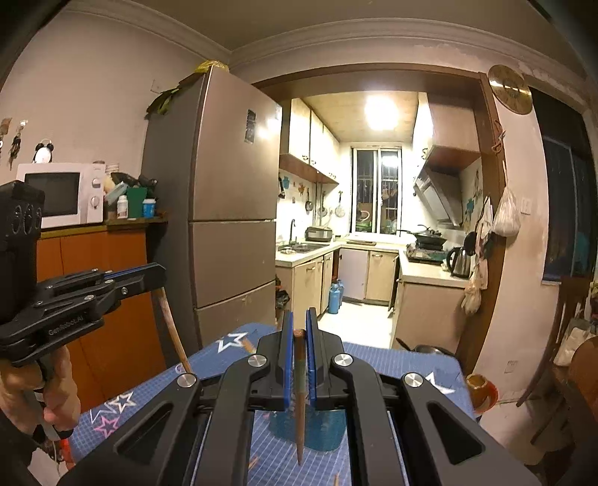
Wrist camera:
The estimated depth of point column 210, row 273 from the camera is 0.91m.
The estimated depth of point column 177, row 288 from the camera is 0.92m.
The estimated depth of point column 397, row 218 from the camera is 3.22m.
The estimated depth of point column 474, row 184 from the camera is 1.33m.
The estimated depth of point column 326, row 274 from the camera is 2.50m.
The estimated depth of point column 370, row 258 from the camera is 2.88m.
